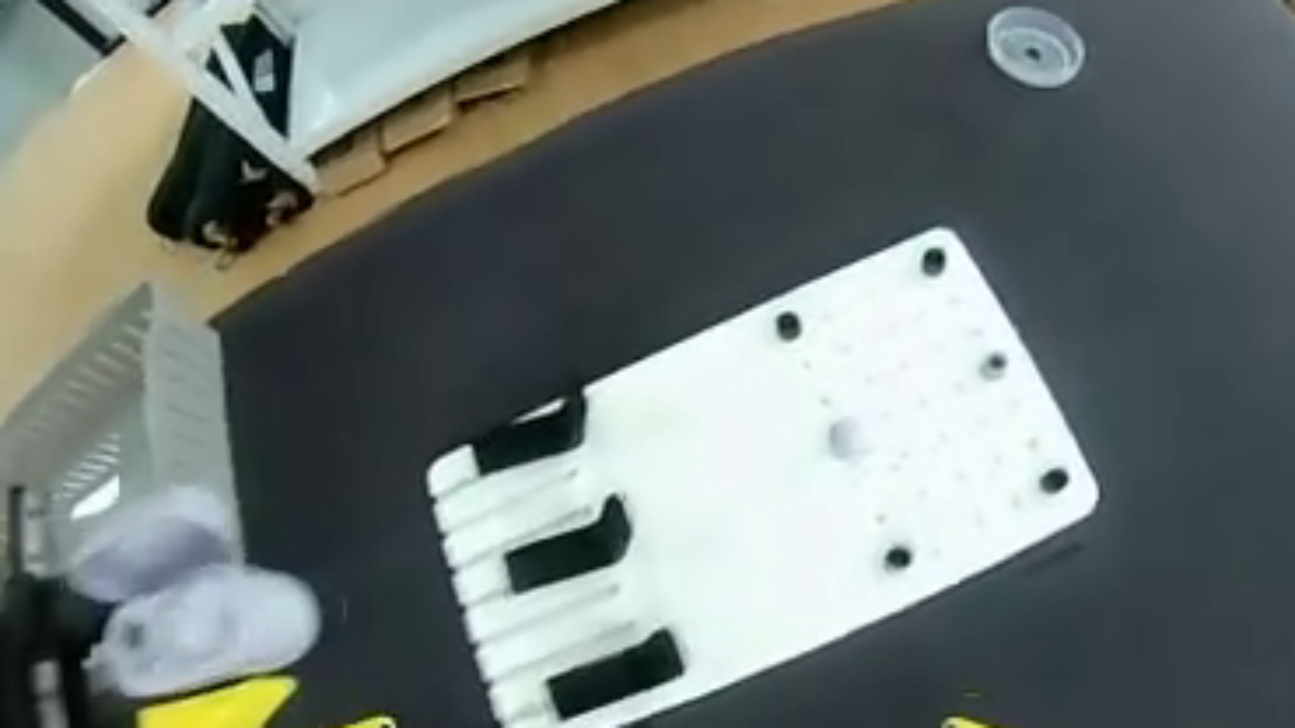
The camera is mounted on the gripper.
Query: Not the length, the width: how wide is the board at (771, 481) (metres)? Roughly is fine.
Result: roughly 0.16 metres
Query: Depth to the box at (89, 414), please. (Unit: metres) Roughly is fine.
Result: About 0.44 metres from the camera.
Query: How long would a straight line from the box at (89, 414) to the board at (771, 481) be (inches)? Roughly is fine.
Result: Estimated: 21 inches.
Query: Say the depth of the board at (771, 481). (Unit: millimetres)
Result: It's about 336 millimetres away.
